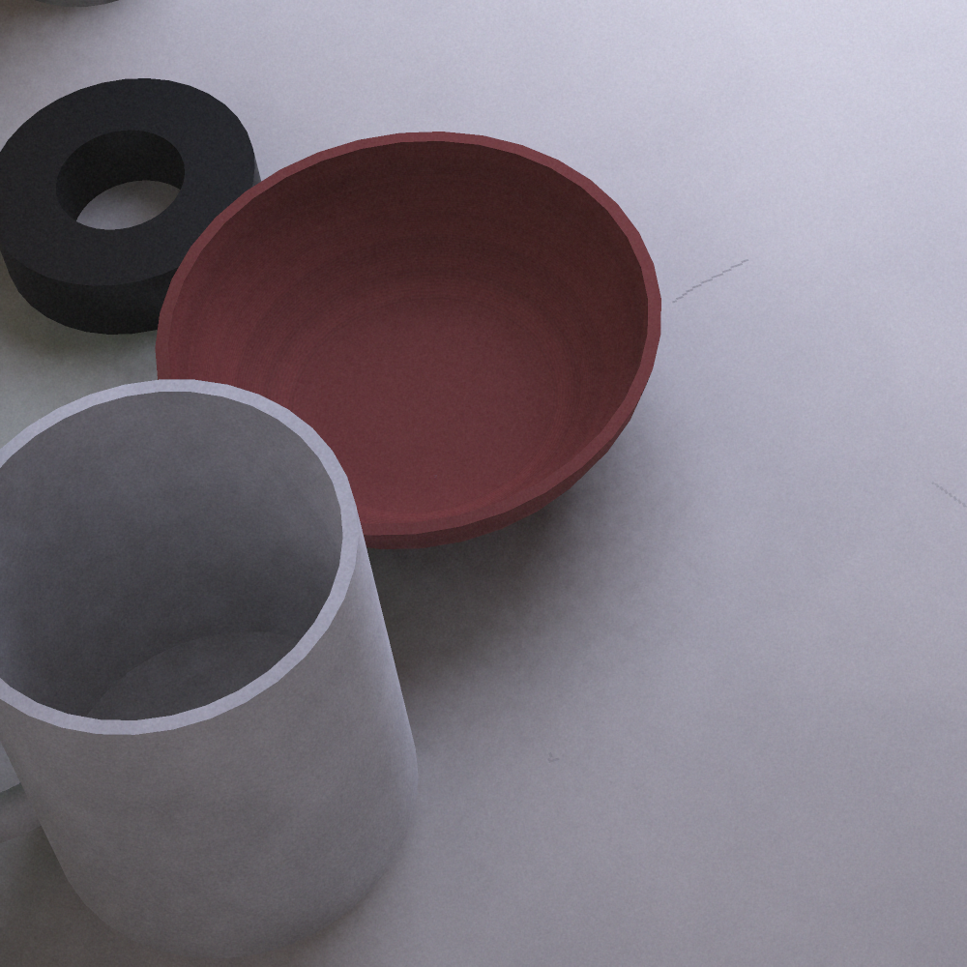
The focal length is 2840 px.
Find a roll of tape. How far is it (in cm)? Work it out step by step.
Position in the image: (101, 159)
Edge pixels: (32, 306), (186, 85)
Apparent size = √((186 - 32)² + (306 - 85)²) = 269 px
Real size ≈ 6.8 cm
Distance from the camera = focal length · real size / apparent size = 2840 · 6.8 / 269 = 71.8 cm
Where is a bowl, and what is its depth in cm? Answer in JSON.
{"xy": [427, 323], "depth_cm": 67.9}
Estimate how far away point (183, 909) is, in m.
0.575
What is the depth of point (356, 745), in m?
0.559
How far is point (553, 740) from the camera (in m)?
0.615
